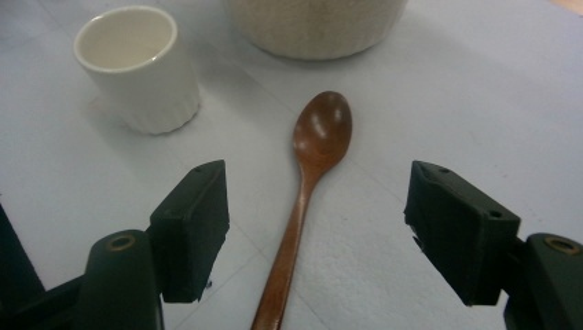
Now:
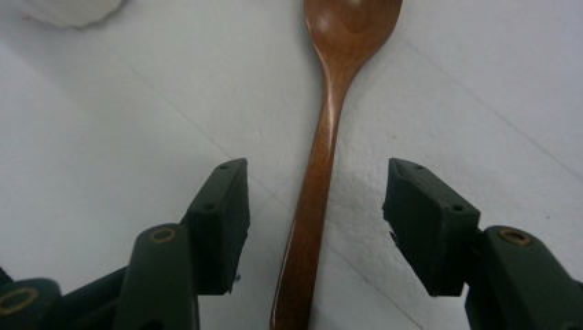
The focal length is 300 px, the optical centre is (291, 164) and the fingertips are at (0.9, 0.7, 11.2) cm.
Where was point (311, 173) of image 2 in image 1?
[287, 234]
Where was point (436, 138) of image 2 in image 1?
[373, 222]
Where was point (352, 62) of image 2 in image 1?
[319, 170]
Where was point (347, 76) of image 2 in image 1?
[315, 177]
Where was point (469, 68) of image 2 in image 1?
[394, 181]
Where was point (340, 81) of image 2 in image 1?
[310, 180]
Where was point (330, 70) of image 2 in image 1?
[305, 173]
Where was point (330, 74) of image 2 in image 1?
[304, 176]
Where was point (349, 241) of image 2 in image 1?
[311, 289]
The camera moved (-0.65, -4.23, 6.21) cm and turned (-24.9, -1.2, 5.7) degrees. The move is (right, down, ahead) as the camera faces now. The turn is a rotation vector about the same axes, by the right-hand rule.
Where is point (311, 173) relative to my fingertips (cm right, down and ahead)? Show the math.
In image 1: (287, 234)
Lens distortion: small
With the camera's turn undone = (287, 234) rotated by (24.9, 1.2, -5.7) degrees = (294, 101)
Shift in y = 101 - 173 = -72 px
Pixels from centre = 101 - 164 = -63 px
Depth = (focal length * move down - pixels from centre * move ahead) / shift = (300 * (-4.23) - (-63) * 6.21) / (-72) = (-1269 - (-391.23)) / (-72) = -877.77 / (-72) = 12.2 cm
Right of the camera = (x - centre x) * depth / focal length = (311 - 291) * 12.2 / 300 = 0.8 cm
Down from the camera = (y - centre y) * depth / focal length = (173 - 164) * 12.2 / 300 = 0.4 cm
From the fingertips = (right, down, depth) - fingertips = (0.8, 0.4, 12.2) - (0.9, 0.7, 11.2) = (-0.1, -0.3, 1.0) cm
If I closed now, would that point be between the fingertips? maybe
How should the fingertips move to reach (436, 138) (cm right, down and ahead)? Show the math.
In image 1: (373, 222)
Lens distortion: small
With the camera's turn undone = (373, 222) rotated by (24.9, 1.2, -5.7) degrees = (380, 80)
Shift in y = 80 - 138 = -58 px
Pixels from centre = 80 - 164 = -84 px
Depth = (focal length * move down - pixels from centre * move ahead) / shift = (300 * (-4.23) - (-84) * 6.21) / (-58) = (-1269 - (-521.64)) / (-58) = -747.36 / (-58) = 12.9 cm
Right of the camera = (x - centre x) * depth / focal length = (436 - 291) * 12.9 / 300 = 6.2 cm
Down from the camera = (y - centre y) * depth / focal length = (138 - 164) * 12.9 / 300 = -1.1 cm
From the fingertips = (right, down, depth) - fingertips = (6.2, -1.1, 12.9) - (0.9, 0.7, 11.2) = (5.3, -1.8, 1.7) cm
If I closed now, would that point be between the fingertips? no
